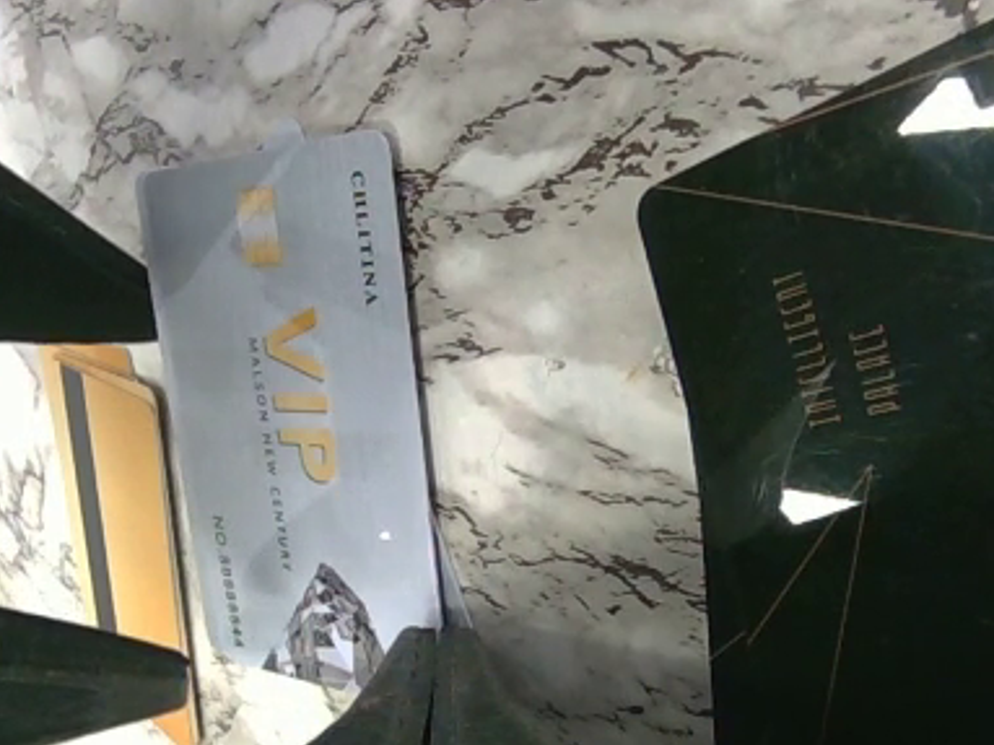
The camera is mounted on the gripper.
Distance from the fingertips to the black card: 9.0 cm.
